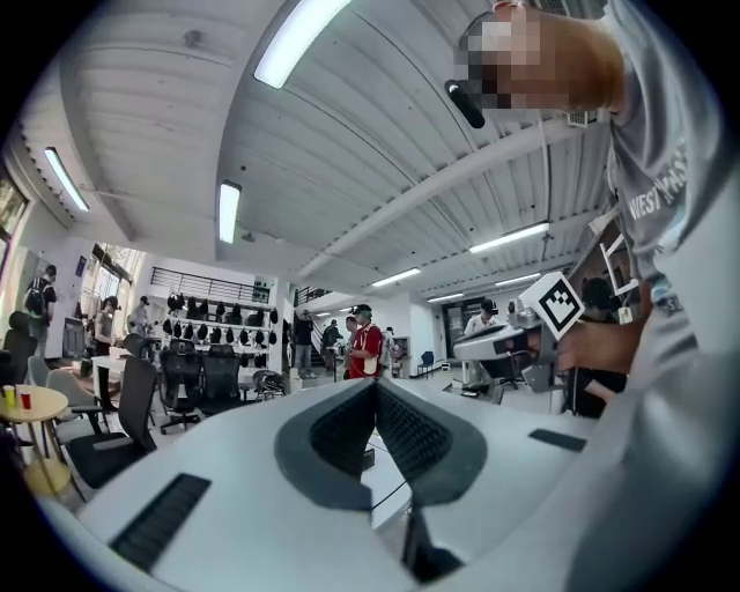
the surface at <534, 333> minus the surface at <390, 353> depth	-6.4ft
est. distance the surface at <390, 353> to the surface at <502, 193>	8.4ft
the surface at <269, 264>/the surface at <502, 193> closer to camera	The surface at <502, 193>
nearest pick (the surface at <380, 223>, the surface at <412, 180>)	The surface at <412, 180>
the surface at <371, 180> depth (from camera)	5.7ft
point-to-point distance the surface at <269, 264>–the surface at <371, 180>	9.7ft
